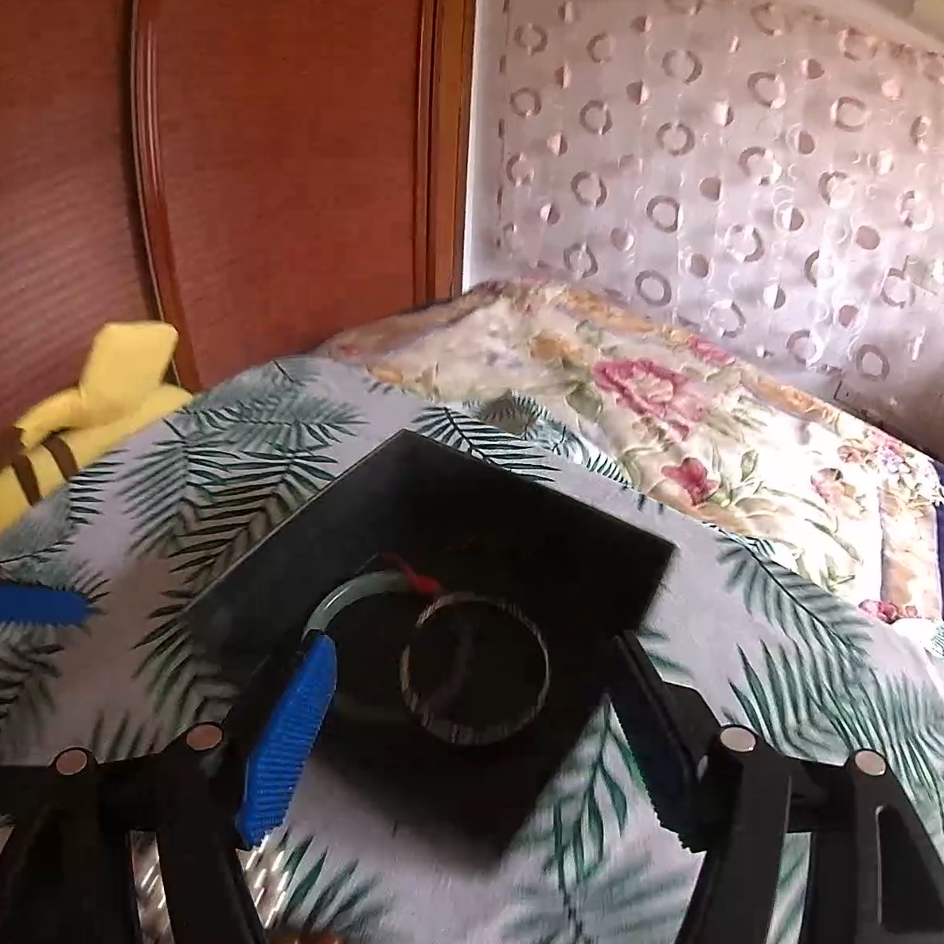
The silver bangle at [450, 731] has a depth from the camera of 17.3 cm.
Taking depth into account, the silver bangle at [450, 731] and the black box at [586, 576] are 8.0 cm apart.
